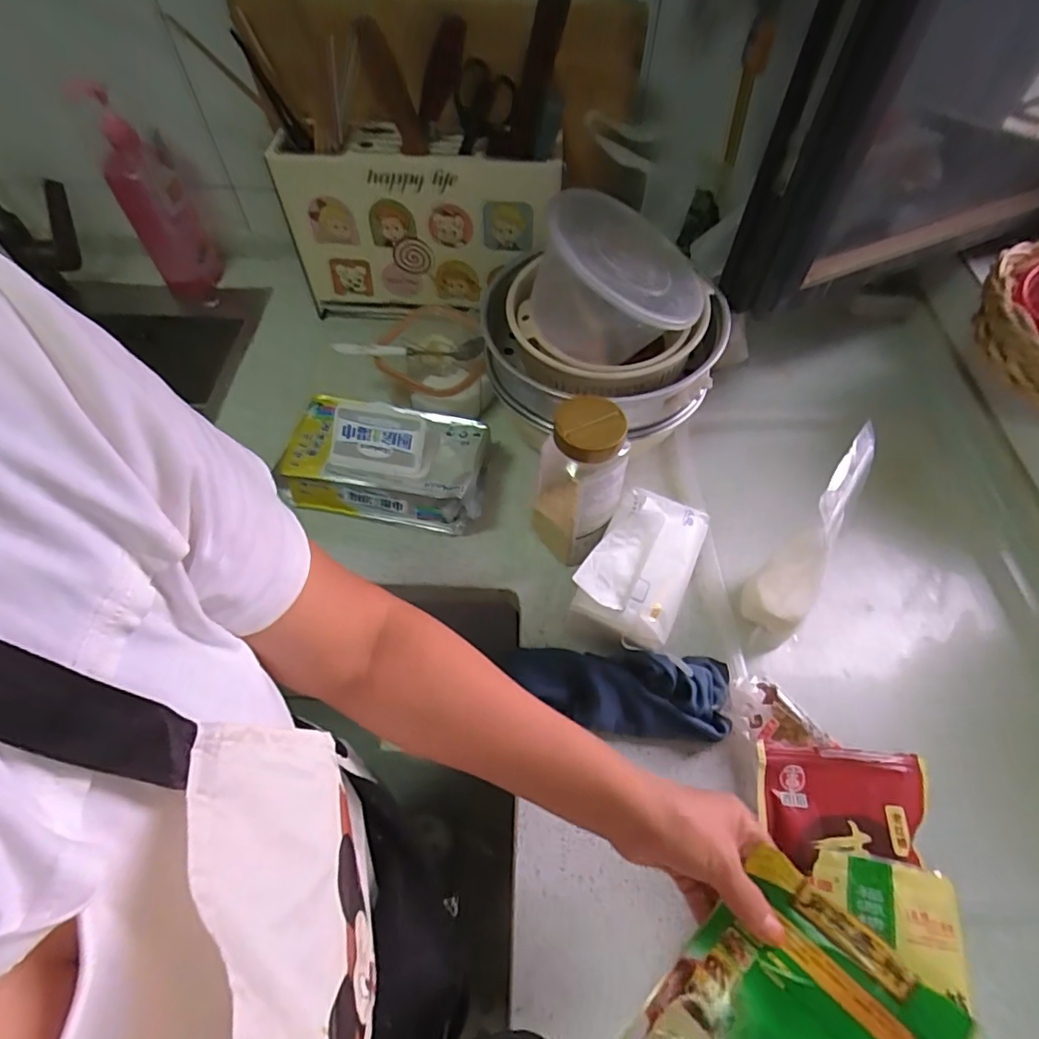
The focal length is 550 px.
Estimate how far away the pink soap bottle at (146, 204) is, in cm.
78.1
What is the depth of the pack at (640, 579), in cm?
53.9
